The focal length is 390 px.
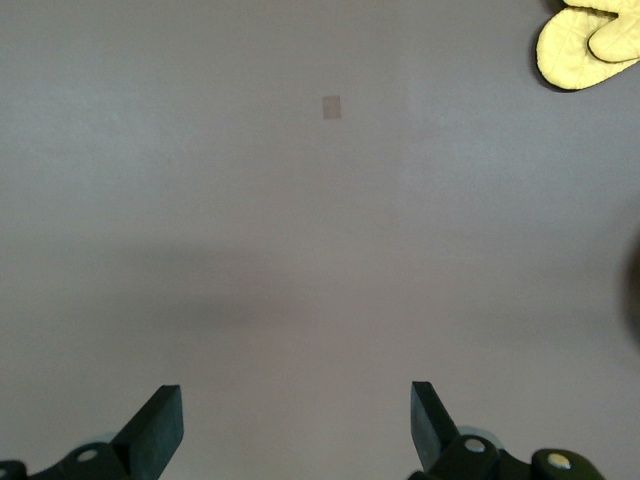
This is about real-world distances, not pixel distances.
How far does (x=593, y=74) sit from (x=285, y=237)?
443 millimetres

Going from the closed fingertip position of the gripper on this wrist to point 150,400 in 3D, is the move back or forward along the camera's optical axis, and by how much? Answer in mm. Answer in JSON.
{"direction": "back", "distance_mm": 29}

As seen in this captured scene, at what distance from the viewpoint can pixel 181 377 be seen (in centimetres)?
57.6

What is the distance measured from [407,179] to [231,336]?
33.4 cm

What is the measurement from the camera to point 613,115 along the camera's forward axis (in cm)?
49.9

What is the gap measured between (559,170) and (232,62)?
0.456m

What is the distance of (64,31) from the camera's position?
507 millimetres

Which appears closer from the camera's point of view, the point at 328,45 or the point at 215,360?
the point at 328,45

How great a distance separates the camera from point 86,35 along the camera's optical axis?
19.95 inches

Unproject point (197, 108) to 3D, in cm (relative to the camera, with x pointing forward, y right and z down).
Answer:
(51.6, -16.8, -18.2)

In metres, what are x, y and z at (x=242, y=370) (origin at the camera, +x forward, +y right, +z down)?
(0.570, -0.119, 0.186)

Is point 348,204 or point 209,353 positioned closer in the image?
point 348,204

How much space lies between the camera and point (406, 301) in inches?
21.49

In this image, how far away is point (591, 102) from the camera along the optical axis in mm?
498

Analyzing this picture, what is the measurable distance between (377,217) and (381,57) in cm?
20.8

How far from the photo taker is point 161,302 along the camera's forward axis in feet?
1.834

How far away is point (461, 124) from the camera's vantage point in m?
0.508

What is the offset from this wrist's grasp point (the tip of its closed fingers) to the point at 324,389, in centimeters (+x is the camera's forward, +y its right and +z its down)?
(40.6, 1.2, 15.2)

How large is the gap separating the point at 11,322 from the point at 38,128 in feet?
0.946

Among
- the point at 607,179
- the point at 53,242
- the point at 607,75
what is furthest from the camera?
the point at 53,242

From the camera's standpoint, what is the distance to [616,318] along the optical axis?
1.769 ft

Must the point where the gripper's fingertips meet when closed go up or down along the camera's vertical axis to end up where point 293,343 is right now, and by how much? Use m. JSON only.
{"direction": "down", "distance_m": 0.081}

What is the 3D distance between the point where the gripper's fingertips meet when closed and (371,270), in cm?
38.5

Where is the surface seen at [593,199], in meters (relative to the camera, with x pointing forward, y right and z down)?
(0.516, 0.363, -0.060)

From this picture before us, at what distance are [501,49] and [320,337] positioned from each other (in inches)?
17.87

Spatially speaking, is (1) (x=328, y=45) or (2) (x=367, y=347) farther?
(2) (x=367, y=347)

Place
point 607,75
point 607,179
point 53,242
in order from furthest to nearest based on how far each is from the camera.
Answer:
point 53,242, point 607,179, point 607,75
